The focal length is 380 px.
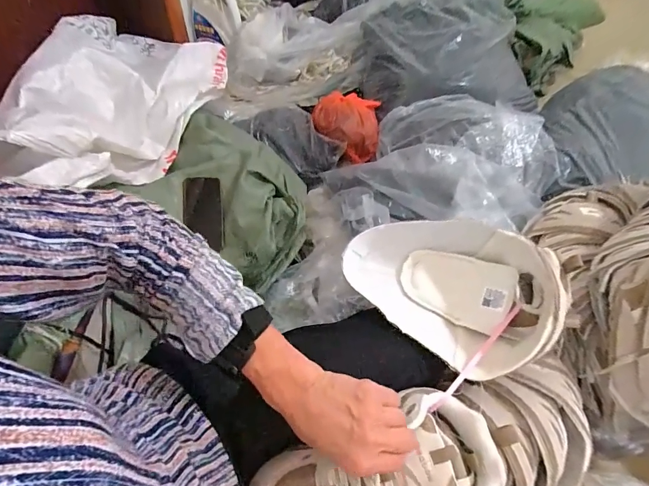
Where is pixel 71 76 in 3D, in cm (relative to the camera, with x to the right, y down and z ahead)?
(-52.6, -34.7, 75.7)

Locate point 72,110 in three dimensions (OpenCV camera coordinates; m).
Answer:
(-0.543, -0.285, 0.783)

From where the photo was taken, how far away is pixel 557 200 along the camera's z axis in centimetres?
78.8

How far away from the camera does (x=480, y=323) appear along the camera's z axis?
476mm

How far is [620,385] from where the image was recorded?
1.740 feet

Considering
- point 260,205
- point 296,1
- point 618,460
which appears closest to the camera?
point 260,205

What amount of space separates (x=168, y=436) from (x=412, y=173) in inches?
27.61

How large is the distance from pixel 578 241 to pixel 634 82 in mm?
664

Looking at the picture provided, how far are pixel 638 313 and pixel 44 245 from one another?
639 mm

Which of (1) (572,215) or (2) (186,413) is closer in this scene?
(2) (186,413)

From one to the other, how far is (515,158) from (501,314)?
0.56 m

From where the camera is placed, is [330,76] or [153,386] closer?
[153,386]

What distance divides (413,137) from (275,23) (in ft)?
2.15

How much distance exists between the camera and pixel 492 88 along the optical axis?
3.464ft

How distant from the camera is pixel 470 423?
0.39m

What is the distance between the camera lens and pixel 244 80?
3.992 ft

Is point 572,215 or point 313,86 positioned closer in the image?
point 572,215

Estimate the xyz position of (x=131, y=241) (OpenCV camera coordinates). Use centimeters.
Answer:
(-15.1, -0.2, 28.7)

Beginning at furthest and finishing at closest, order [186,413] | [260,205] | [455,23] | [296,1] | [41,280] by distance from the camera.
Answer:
[296,1]
[455,23]
[260,205]
[186,413]
[41,280]

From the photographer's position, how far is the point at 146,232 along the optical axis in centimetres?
30.0

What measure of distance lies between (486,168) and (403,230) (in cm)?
50.6

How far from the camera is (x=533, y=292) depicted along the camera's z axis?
511mm

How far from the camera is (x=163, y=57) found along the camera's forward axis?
112.0cm
